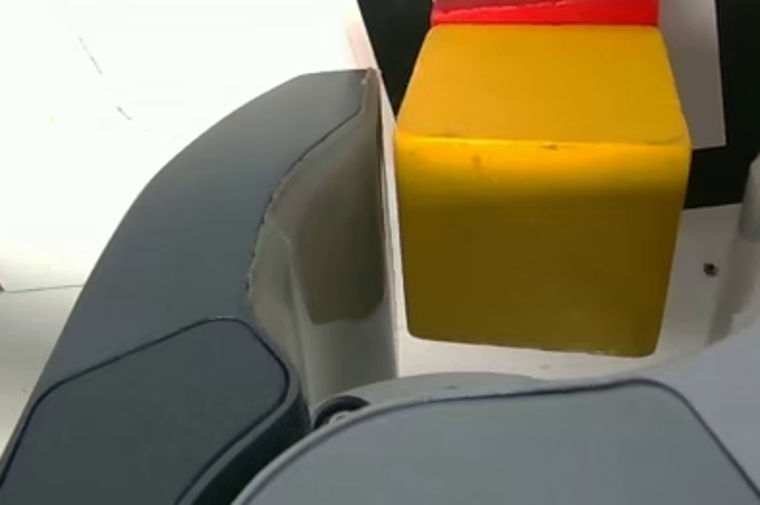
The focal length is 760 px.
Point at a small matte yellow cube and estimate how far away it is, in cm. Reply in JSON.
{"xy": [541, 141], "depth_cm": 10.2}
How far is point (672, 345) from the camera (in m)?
0.22
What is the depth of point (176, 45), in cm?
20.0
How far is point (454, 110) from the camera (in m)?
0.11
